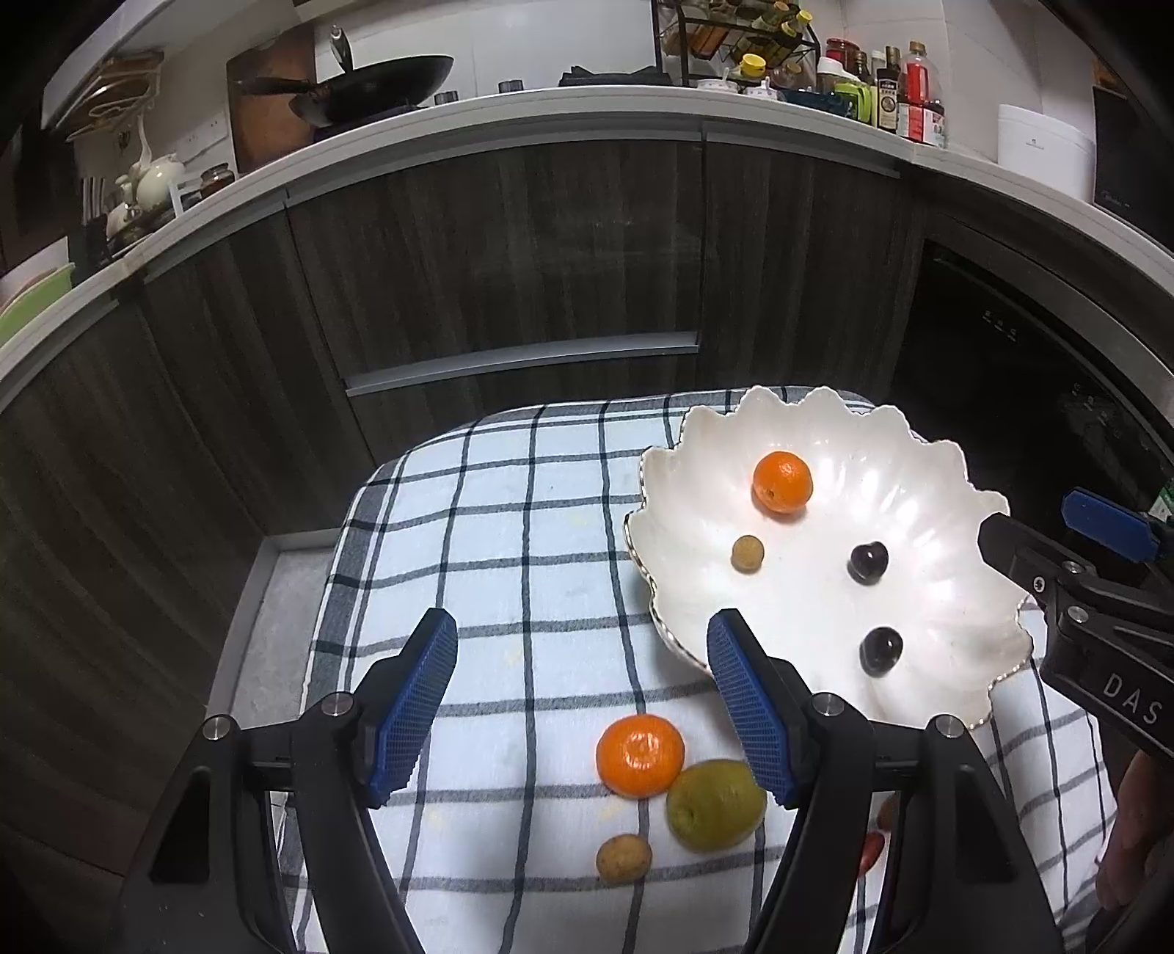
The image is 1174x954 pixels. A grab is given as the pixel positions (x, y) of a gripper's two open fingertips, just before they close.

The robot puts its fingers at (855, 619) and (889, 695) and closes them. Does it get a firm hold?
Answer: Yes

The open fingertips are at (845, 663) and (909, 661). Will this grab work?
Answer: Yes

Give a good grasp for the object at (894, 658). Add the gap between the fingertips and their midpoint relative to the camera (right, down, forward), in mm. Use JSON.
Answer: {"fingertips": [[852, 628], [902, 680]], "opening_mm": 50, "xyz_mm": [184, 96, 224]}

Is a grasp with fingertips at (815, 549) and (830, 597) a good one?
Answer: No

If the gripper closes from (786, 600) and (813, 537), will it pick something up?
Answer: No

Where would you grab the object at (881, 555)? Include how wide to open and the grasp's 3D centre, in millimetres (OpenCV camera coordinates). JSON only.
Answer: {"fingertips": [[855, 537], [880, 604]], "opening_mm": 60, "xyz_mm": [203, 49, 270]}

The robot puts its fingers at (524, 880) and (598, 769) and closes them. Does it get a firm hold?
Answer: No

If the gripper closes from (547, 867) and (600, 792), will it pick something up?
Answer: No

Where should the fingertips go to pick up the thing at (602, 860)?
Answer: [[596, 895], [650, 819]]

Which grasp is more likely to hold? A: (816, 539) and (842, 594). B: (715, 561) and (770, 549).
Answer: B

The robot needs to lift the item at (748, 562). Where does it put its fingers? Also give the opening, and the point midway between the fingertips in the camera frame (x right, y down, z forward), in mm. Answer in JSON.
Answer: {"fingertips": [[736, 529], [753, 596]], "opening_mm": 57, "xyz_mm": [111, 42, 291]}

